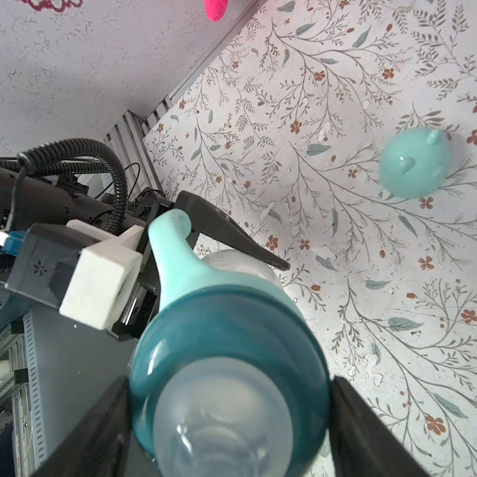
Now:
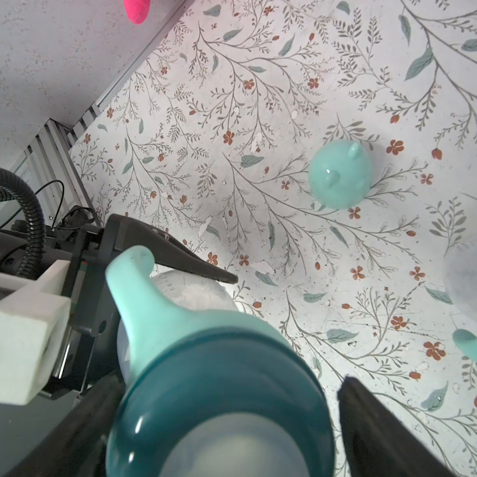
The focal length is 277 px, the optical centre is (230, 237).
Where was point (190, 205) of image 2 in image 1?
[254, 190]
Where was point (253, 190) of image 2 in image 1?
[318, 178]
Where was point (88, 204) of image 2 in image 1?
[157, 187]
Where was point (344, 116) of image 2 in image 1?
[421, 105]
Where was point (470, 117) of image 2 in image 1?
out of view
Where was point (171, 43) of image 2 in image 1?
[244, 39]
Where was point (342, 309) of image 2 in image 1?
[407, 298]
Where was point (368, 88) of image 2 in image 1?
[449, 78]
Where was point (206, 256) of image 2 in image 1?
[267, 239]
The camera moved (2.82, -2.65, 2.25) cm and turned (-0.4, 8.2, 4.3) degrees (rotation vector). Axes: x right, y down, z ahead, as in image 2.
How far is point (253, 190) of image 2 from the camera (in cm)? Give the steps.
Match in image 1: (318, 178)
Lens distortion: small
With the camera's turn undone = (318, 178) rotated by (0.4, -8.2, -4.3) degrees = (272, 173)
Shift in x = 272 - 253 = 19 px
Pixels from centre = 272 - 230 = 42 px
Depth = (focal length * move right - pixels from centre * move ahead) / shift = (277 * 2.82 - 42 * 2.25) / 19 = (781.14 - 94.5) / 19 = 686.64 / 19 = 36.1 cm
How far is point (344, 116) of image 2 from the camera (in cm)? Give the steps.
Match in image 1: (421, 105)
Lens distortion: small, but non-square pixels can throw off triangulation
Estimated depth ≈ 33.3 cm
